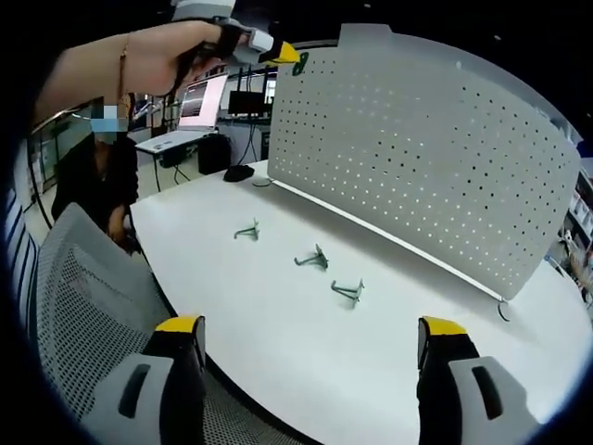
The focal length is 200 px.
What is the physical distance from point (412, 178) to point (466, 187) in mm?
105

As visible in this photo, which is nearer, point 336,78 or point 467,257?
point 467,257

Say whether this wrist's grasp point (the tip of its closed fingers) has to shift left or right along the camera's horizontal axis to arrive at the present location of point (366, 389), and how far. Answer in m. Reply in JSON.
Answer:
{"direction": "right", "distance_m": 0.051}

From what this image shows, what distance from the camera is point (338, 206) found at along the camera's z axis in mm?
439

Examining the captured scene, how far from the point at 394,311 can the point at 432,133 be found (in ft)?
0.952

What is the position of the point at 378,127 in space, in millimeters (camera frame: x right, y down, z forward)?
(131, -184, 311)

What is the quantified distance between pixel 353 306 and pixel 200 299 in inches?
7.94

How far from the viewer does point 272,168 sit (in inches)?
20.62

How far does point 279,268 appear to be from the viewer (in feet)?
0.930

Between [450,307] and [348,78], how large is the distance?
0.458 meters

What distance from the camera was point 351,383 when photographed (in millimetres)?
153

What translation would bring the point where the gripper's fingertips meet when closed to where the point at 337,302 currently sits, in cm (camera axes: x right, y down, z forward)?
(2.9, 4.5, 11.7)

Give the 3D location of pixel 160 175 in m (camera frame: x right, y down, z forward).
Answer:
(-2.205, -0.776, 2.260)

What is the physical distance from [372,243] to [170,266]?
360 millimetres

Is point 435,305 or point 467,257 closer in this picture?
point 435,305

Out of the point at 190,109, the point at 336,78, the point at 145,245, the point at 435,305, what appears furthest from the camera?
the point at 190,109

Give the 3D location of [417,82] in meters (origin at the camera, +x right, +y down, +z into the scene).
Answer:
(0.188, -0.249, 0.226)

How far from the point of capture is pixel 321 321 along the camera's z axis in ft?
0.718

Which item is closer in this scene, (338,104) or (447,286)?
(447,286)

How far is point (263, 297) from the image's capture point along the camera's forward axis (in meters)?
0.237

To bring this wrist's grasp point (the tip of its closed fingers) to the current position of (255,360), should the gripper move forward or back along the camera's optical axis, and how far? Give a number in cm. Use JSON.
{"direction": "forward", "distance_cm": 3.8}

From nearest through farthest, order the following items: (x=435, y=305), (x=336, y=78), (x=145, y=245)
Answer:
(x=435, y=305) < (x=145, y=245) < (x=336, y=78)

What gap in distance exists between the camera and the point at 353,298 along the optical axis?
25.1 centimetres

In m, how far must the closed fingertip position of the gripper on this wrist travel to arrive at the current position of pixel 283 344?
0.102

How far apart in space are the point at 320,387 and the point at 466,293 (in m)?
0.318

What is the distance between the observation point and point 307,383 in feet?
0.497

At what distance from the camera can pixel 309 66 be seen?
32.8 centimetres
